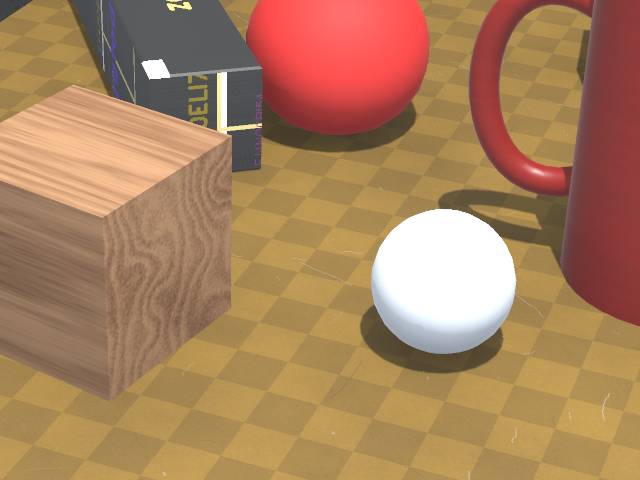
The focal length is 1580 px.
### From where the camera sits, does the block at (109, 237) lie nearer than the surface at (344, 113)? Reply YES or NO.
YES

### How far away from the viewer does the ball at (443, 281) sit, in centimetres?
roughly 44.7cm

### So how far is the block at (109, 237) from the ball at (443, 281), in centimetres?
roughly 9.5cm

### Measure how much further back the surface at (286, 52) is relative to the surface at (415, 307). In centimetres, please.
roughly 11.2cm

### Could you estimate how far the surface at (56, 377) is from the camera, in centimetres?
roughly 45.6cm

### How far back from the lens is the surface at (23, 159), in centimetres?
roughly 44.4cm

